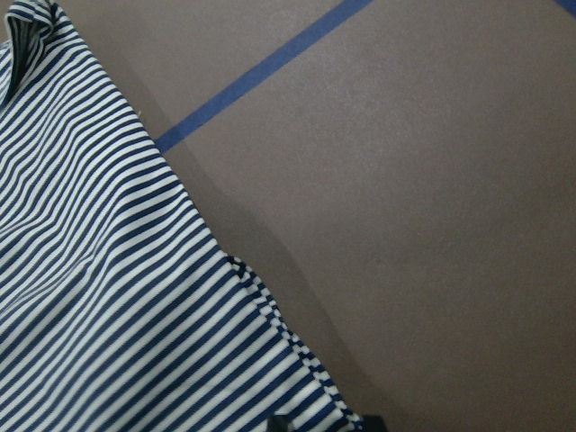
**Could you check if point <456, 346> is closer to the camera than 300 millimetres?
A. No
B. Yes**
B

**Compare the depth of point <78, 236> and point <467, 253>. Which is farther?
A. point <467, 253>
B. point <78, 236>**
B

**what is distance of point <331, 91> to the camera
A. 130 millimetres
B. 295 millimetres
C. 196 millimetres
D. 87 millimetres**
C

